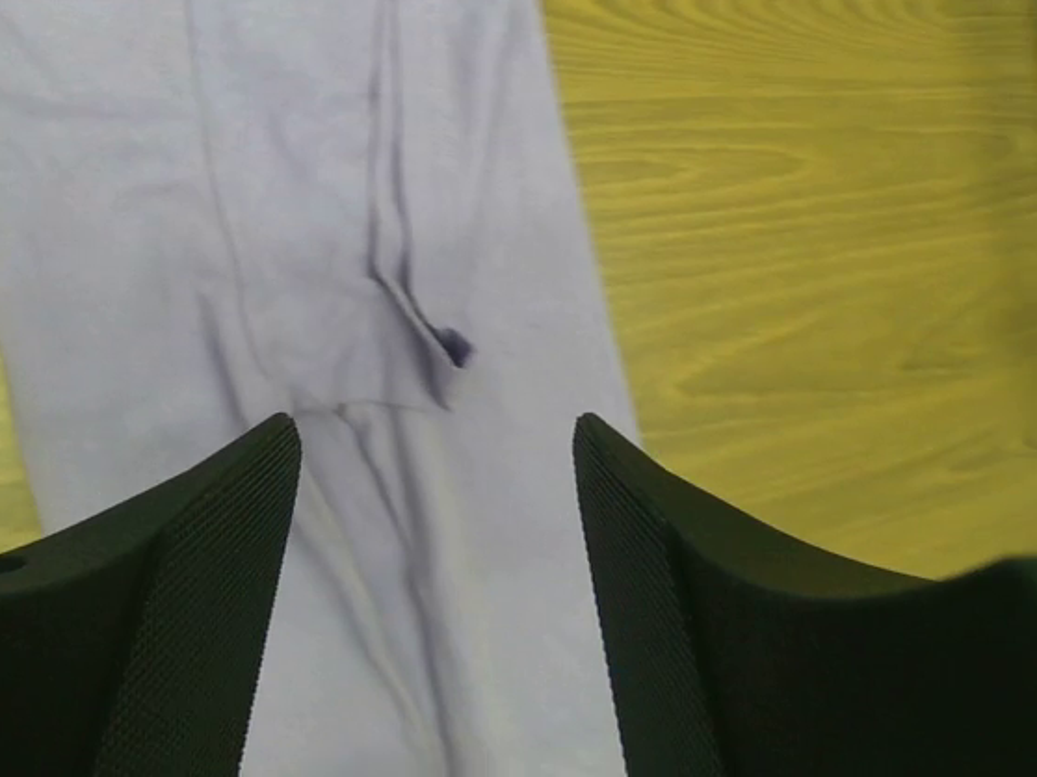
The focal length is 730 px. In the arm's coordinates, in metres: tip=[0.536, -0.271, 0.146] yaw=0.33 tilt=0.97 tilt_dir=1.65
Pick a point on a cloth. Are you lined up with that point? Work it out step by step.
Cloth: at (257, 168)
Going straight down, the gripper lands at: (331, 398)
Gap right in the image ≈ -0.027 m
Gap up in the image ≈ 0.083 m
Image right, in the arm's axes = (cos(yaw), sin(yaw)) = (cos(0.33), sin(0.33)) = (0.946, 0.324)
Image up, in the arm's axes = (-sin(yaw), cos(yaw)) = (-0.324, 0.946)
Move = gap right × image right + gap up × image up = -0.027 × (0.946, 0.324) + 0.083 × (-0.324, 0.946) = (-0.052, 0.070) m
New position = tip + move = (0.536, -0.271) + (-0.052, 0.070) = (0.484, -0.201) m
Distance to move = √((-0.052)² + 0.070²) = 0.087 m
Lined up (within 0.02 m)? 0.087 ≥ 0.02, so no
